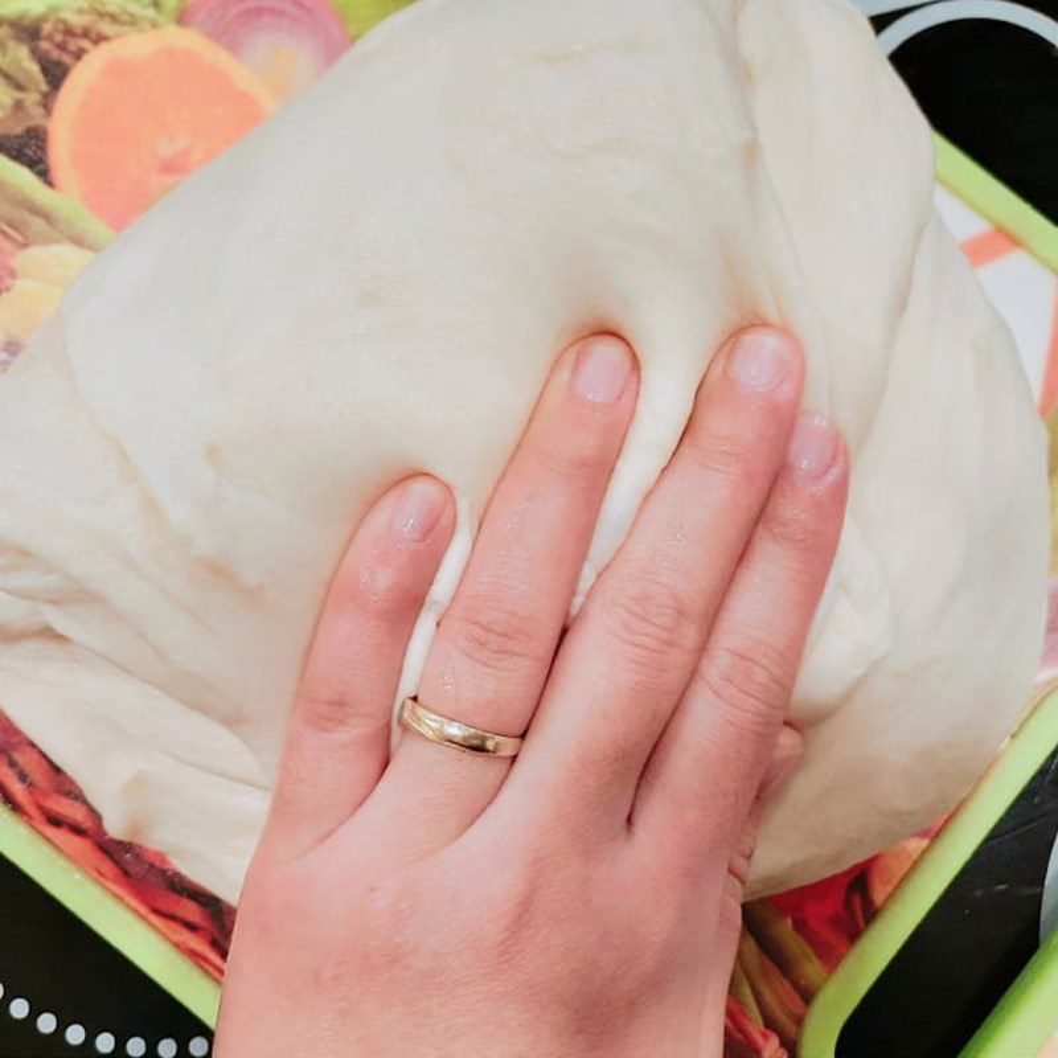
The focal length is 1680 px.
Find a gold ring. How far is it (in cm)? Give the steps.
Location: (455, 732)
Edges: (401, 712), (517, 754)
Size in the image = √((517 - 401)² + (754 - 712)²) = 123 px
Actual size ≈ 1.9 cm
Distance = focal length × actual size / size in the image = 1680 × 1.9 / 123 = 26.0 cm
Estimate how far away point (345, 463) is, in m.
0.27
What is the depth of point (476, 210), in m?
0.27
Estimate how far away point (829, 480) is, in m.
0.27
